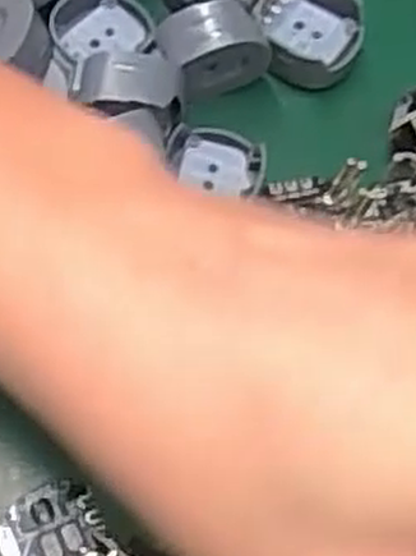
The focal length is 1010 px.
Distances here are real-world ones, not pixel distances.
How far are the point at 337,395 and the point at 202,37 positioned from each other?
0.126m

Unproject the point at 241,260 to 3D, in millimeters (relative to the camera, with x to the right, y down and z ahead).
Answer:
(5, -3, 161)

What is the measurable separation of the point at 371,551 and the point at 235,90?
15.1cm

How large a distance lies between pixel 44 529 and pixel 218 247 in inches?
3.81

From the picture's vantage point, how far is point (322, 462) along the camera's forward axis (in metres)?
0.146

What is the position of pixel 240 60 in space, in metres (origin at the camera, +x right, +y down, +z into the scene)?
(0.008, -0.055, 0.257)

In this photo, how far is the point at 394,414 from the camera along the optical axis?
5.66 inches

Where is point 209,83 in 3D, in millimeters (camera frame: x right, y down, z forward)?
(0, -50, 262)

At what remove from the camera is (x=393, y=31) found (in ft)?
0.911

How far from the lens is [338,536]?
0.149 m

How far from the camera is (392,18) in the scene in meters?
0.279

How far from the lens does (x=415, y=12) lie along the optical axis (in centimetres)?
28.2

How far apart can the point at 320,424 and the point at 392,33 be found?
16.1 cm

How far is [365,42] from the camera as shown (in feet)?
0.900

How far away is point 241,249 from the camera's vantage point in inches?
6.39

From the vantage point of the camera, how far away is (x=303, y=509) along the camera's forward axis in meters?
0.148
